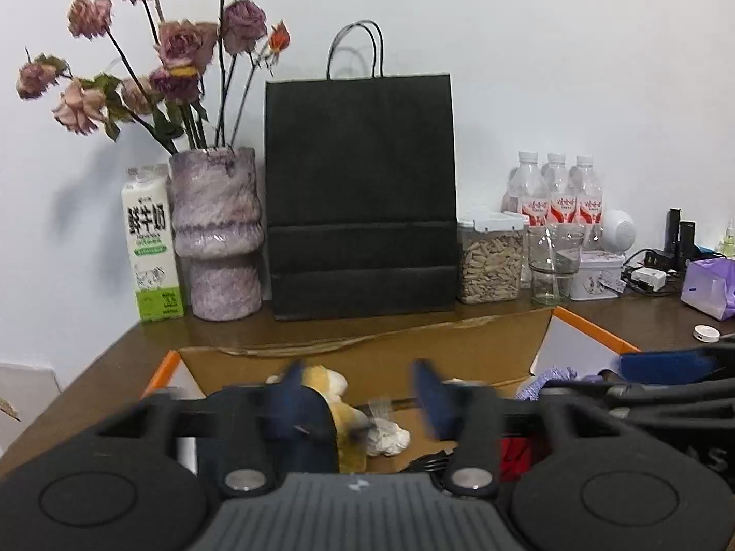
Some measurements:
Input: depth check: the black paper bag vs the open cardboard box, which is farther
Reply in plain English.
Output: As for the black paper bag and the open cardboard box, the farther away is the black paper bag.
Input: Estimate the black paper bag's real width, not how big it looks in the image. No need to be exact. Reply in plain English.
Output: The breadth of the black paper bag is about 25 cm.
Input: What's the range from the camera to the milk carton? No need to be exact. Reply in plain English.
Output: Along the camera's viewing axis, the milk carton is 51 cm out.
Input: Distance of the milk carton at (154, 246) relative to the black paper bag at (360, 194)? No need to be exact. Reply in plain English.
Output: Measured in 3D, the distance from the black paper bag to the milk carton is 31 cm.
